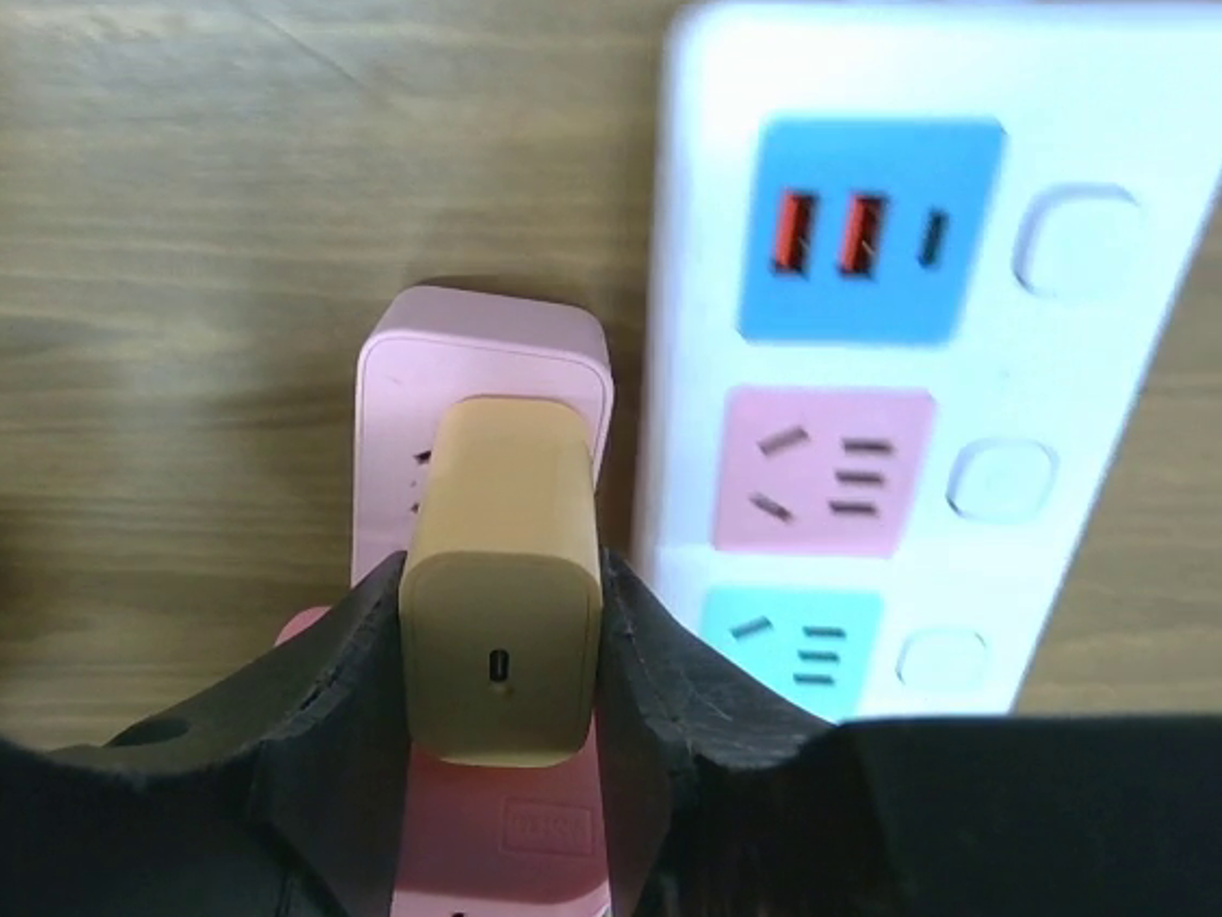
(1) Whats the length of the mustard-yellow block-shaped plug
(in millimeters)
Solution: 58 mm
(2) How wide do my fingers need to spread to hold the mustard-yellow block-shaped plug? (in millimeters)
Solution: 26 mm
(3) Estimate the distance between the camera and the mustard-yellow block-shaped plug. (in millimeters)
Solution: 116 mm
